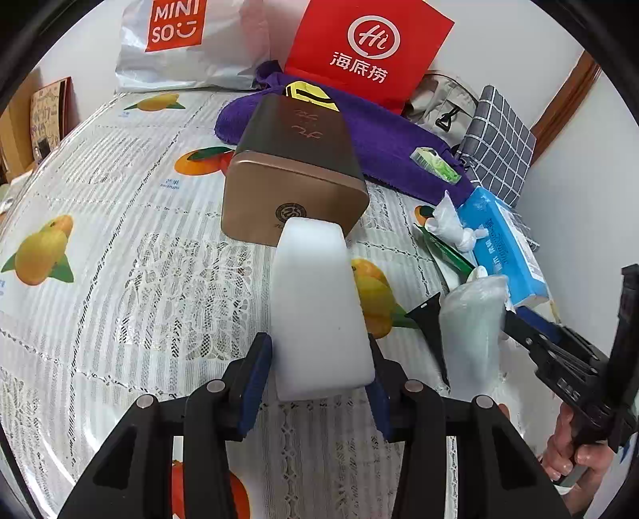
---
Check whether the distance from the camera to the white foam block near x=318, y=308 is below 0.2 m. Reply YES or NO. YES.
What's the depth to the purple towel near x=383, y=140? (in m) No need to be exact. Around 0.33 m.
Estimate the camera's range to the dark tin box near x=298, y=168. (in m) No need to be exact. Around 0.12 m.
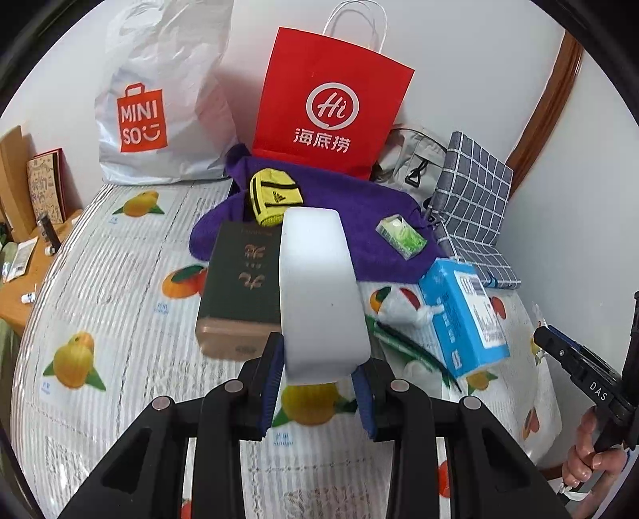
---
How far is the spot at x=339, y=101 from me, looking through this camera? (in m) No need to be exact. Around 0.31 m.
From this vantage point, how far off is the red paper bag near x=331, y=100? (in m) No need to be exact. Around 0.31 m.
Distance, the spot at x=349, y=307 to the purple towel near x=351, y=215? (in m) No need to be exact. Around 0.32 m.
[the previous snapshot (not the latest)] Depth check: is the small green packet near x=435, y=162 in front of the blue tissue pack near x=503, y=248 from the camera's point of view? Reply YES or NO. NO.
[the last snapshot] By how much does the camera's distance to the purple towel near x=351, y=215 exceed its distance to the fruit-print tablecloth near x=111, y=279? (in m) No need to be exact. Around 0.19 m.
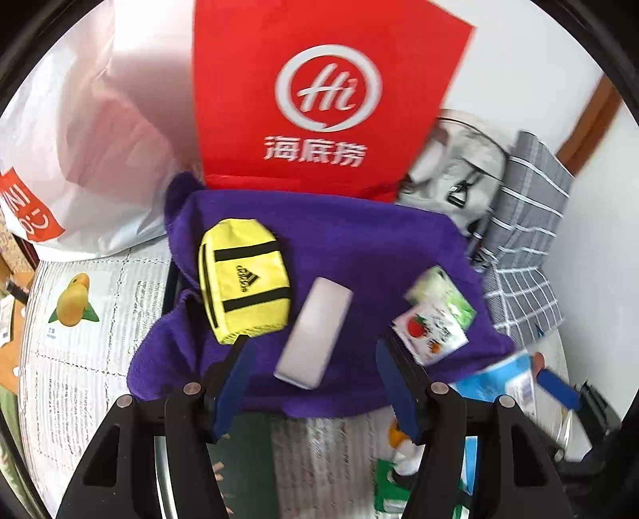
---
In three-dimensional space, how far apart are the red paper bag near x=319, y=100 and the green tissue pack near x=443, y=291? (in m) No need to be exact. Around 0.22 m.
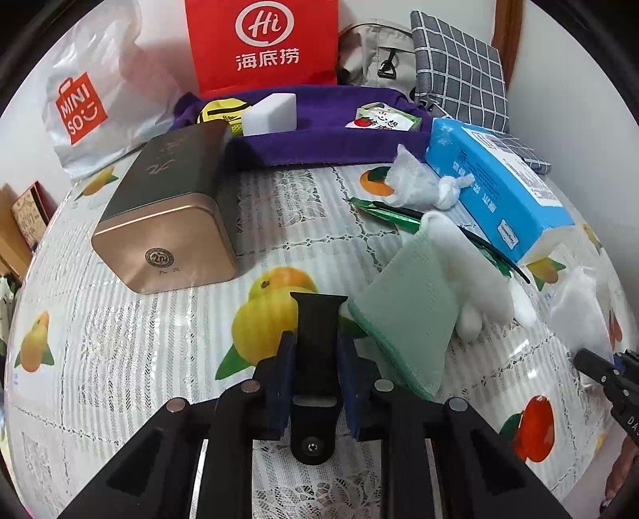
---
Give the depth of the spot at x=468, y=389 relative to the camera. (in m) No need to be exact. Around 0.11 m.
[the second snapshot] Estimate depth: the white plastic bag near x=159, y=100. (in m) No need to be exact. Around 0.20 m.
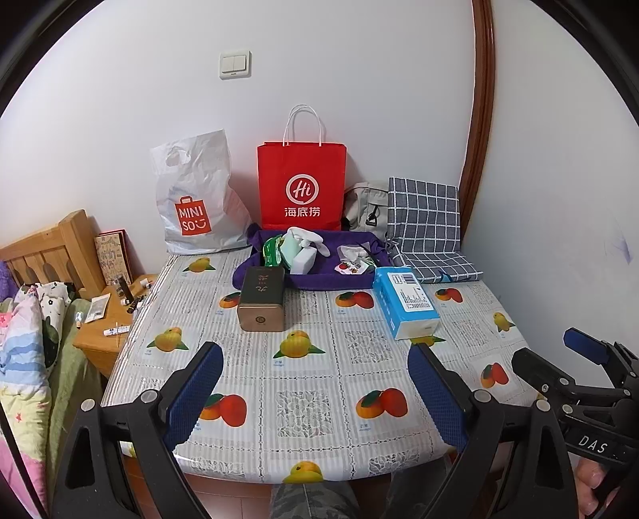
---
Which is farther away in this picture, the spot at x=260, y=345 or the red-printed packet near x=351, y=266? The red-printed packet near x=351, y=266.
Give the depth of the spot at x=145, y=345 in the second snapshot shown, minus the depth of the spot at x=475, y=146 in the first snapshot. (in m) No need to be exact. -0.15 m.
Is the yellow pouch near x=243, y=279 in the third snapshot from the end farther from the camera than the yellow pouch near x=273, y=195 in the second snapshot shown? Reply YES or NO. NO.
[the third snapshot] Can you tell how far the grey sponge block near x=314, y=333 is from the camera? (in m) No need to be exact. Around 0.17 m.
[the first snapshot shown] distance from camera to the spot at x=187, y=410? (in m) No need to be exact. Around 0.06 m.
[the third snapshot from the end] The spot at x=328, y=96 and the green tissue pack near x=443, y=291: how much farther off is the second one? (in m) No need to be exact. Around 0.08 m.
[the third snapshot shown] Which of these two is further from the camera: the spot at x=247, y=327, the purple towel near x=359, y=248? The purple towel near x=359, y=248.
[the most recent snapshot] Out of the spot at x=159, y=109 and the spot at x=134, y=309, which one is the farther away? The spot at x=134, y=309.
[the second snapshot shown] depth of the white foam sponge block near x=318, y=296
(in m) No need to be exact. Around 0.10 m.
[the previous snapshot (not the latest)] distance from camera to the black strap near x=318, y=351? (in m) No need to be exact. Around 0.12 m.
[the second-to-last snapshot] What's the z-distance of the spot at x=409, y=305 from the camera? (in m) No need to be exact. Around 0.11 m.
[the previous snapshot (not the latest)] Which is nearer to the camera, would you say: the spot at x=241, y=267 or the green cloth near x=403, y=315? The green cloth near x=403, y=315.
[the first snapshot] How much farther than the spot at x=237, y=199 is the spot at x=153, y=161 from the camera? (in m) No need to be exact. Around 0.04 m.
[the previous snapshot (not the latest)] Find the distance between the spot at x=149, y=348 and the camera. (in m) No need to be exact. Around 0.12 m.
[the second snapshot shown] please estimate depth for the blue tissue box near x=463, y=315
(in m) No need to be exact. Around 0.25 m.
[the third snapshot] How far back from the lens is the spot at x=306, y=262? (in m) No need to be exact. Around 0.25 m.
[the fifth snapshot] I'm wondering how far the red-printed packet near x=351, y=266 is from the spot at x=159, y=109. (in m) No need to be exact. Around 0.74 m.
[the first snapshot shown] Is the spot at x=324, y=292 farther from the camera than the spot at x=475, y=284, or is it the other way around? The spot at x=475, y=284.
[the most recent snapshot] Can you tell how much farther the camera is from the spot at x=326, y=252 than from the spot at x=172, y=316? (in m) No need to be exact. Around 0.18 m.
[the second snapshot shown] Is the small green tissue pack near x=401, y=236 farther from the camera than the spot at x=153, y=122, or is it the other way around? The small green tissue pack near x=401, y=236.
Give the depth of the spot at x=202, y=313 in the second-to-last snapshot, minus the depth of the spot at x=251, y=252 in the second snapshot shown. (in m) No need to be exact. -0.08 m.
